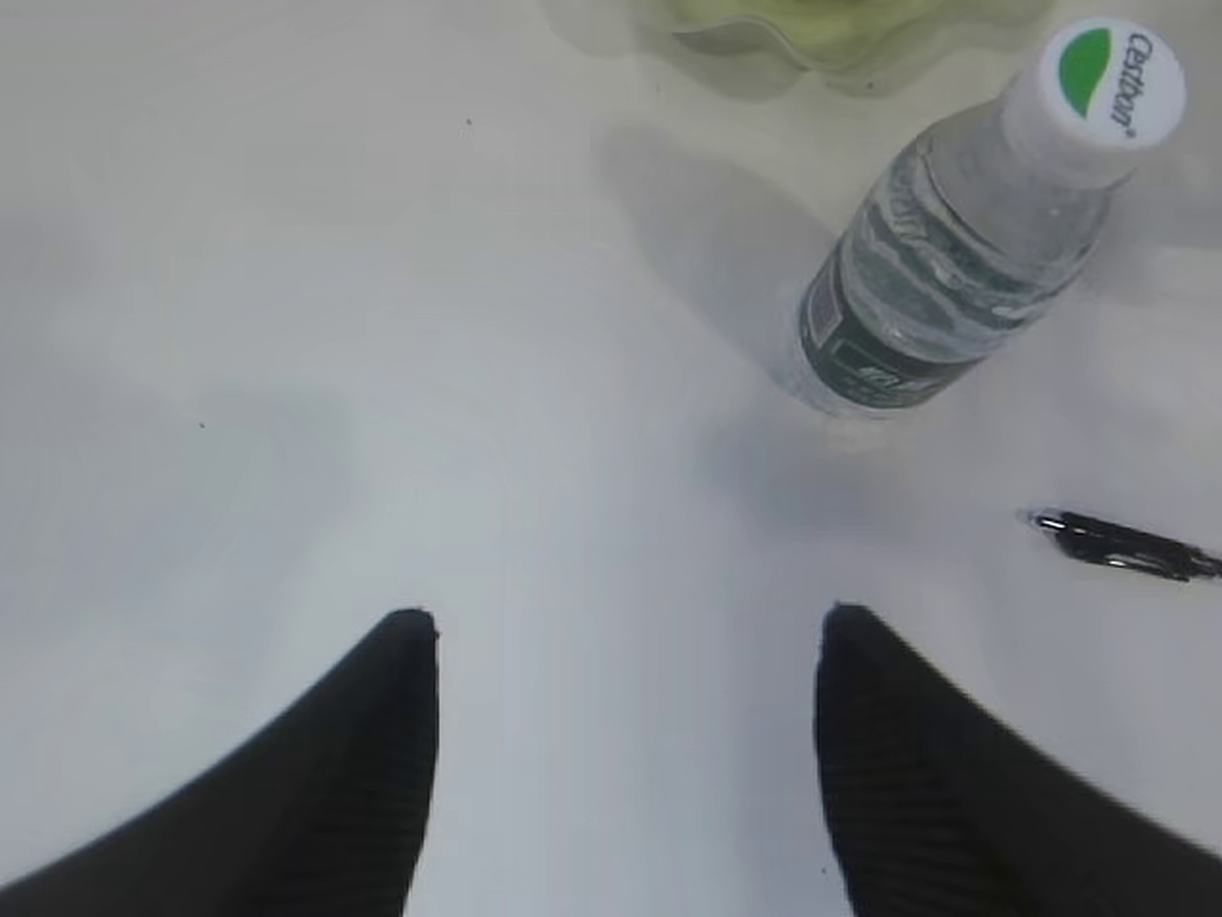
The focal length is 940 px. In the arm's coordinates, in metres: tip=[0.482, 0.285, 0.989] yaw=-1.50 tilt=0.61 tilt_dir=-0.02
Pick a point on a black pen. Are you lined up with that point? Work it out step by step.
Black pen: pixel (1089, 539)
Where the gripper would land if lowered vertically: (579, 663)
Error right in the picture ≈ 0.185 m
Error up in the picture ≈ 0.045 m
Picture right, in the arm's axes = (cos(yaw), sin(yaw)) = (cos(-1.50), sin(-1.50)) = (0.071, -0.997)
Picture up, in the arm's axes = (-sin(yaw), cos(yaw)) = (0.997, 0.071)
Move = error right × picture right + error up × picture up = 0.185 × (0.071, -0.997) + 0.045 × (0.997, 0.071) = (0.058, -0.181) m
Target = tip + move = (0.482, 0.285) + (0.058, -0.181) = (0.540, 0.104) m
Distance to move = √(0.058² + (-0.181)²) = 0.190 m
Lined up (within 0.02 m)? 0.190 ≥ 0.02, so no
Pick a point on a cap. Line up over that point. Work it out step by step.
Cap: pixel (1096, 100)
Where the gripper would land if lowered vertically: (579, 663)
Error right in the picture ≈ 0.098 m
Error up in the picture ≈ 0.113 m
Picture right, in the arm's axes = (cos(yaw), sin(yaw)) = (cos(-1.50), sin(-1.50)) = (0.071, -0.997)
Picture up, in the arm's axes = (-sin(yaw), cos(yaw)) = (0.997, 0.071)
Move = error right × picture right + error up × picture up = 0.098 × (0.071, -0.997) + 0.113 × (0.997, 0.071) = (0.120, -0.090) m
Target = tip + move = (0.482, 0.285) + (0.120, -0.090) = (0.602, 0.195) m
Distance to move = √(0.120² + (-0.090)²) = 0.150 m
Lined up already (within 0.02 m)? 0.150 ≥ 0.02, so no
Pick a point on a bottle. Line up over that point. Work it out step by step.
Bottle: pixel (986, 214)
Where the gripper would land if lowered vertically: (579, 663)
Error right in the picture ≈ 0.092 m
Error up in the picture ≈ 0.106 m
Picture right, in the arm's axes = (cos(yaw), sin(yaw)) = (cos(-1.50), sin(-1.50)) = (0.071, -0.997)
Picture up, in the arm's axes = (-sin(yaw), cos(yaw)) = (0.997, 0.071)
Move = error right × picture right + error up × picture up = 0.092 × (0.071, -0.997) + 0.106 × (0.997, 0.071) = (0.112, -0.084) m
Target = tip + move = (0.482, 0.285) + (0.112, -0.084) = (0.594, 0.201) m
Distance to move = √(0.112² + (-0.084)²) = 0.140 m
Lined up already (within 0.02 m)? 0.140 ≥ 0.02, so no
